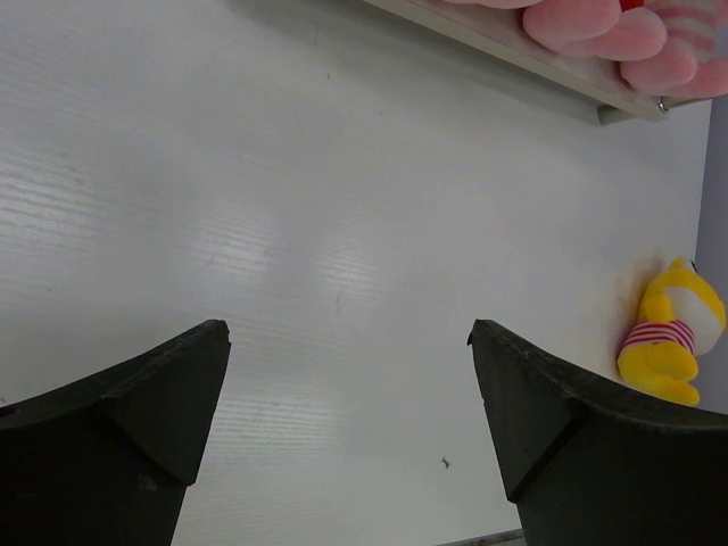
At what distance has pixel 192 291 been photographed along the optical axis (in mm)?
254

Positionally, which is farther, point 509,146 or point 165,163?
point 509,146

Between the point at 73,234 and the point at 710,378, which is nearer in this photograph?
the point at 73,234

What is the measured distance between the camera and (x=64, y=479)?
2.76 inches

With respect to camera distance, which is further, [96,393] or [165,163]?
[165,163]

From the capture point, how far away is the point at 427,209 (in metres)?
0.36

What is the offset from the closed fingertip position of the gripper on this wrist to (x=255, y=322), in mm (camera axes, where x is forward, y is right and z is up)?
(127, -64, -11)

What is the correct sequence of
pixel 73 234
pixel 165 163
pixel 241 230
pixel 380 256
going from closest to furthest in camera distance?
pixel 73 234 → pixel 165 163 → pixel 241 230 → pixel 380 256

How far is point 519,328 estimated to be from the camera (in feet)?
1.45

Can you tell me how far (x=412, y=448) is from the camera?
0.36 metres

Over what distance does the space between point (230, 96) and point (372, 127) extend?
4.22 inches

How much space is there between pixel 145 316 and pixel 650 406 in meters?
0.23

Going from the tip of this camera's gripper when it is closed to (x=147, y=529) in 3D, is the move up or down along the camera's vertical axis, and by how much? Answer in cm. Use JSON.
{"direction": "down", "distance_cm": 3.8}

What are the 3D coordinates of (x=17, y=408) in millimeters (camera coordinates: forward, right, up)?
(78, -62, -23)

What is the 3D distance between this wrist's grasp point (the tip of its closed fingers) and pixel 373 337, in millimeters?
185

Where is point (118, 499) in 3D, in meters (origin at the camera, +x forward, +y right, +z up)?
(0.085, -0.048, -0.043)

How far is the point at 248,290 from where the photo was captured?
0.27 m

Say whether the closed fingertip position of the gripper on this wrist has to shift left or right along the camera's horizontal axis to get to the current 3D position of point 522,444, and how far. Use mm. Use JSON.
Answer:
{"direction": "right", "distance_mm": 42}

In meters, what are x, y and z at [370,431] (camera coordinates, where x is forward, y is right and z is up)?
(0.333, 0.002, -0.114)

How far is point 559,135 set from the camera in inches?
18.80

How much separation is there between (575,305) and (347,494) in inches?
13.16

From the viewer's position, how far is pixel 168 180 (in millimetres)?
245

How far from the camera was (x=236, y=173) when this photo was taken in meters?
0.27

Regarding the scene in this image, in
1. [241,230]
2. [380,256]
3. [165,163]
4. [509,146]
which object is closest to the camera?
[165,163]

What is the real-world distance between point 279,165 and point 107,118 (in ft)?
0.32

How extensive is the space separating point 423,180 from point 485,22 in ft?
0.39

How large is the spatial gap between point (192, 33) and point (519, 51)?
22.9 cm
